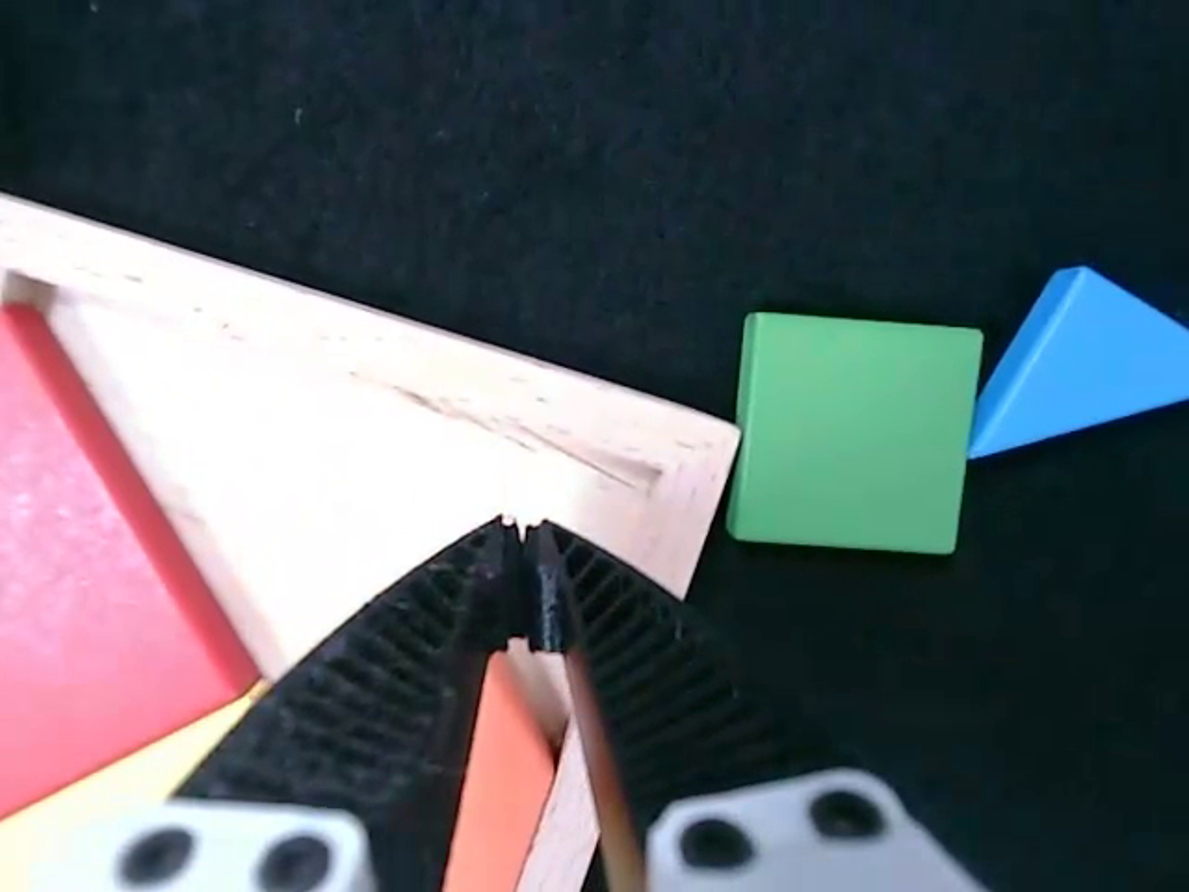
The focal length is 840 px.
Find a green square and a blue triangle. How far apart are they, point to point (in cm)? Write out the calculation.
Green square: pixel (853, 433), depth ≈ 13.1 cm
Blue triangle: pixel (1078, 363), depth ≈ 13.2 cm
Gap across the image ≈ 3.7 cm
Depth gap = 13.2 − 13.1 = 0.1 cm
Distance = √(gap across the image² + depth gap²) = √(3.7² + 0.1²) = 3.7 cm
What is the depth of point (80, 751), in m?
0.13
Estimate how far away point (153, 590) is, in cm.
13.1
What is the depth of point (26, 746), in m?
0.13
